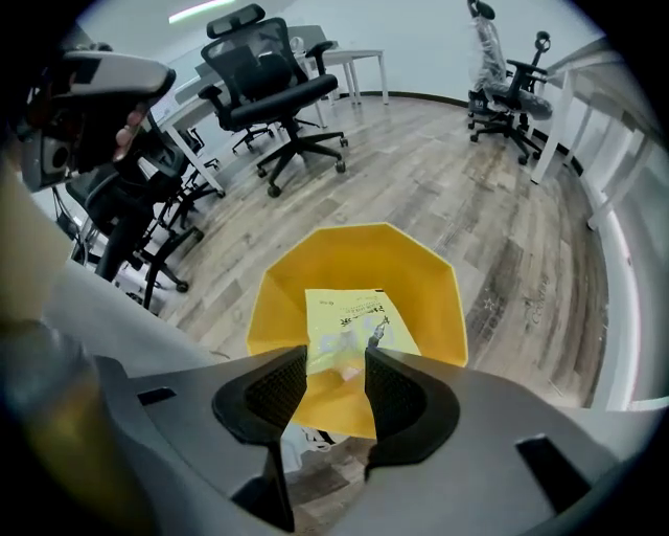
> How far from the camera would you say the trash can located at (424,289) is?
Close to 7.1 inches.
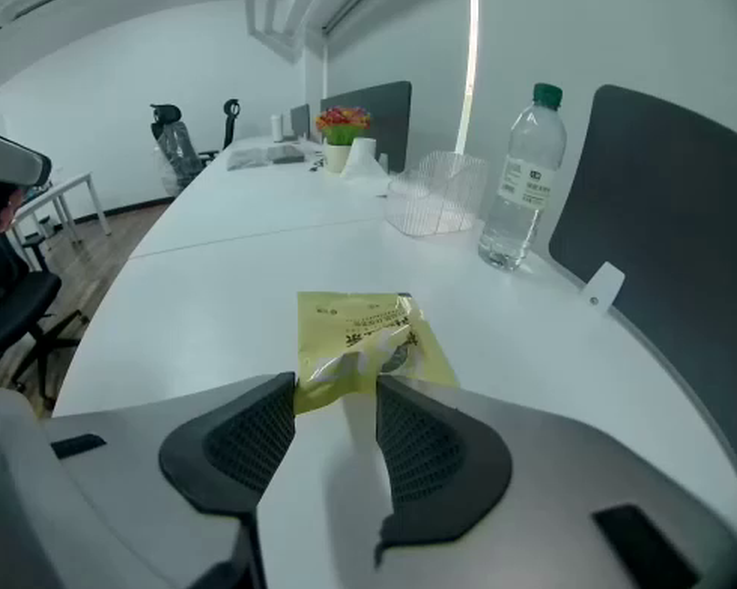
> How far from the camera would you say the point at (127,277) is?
Close to 7.8 inches.
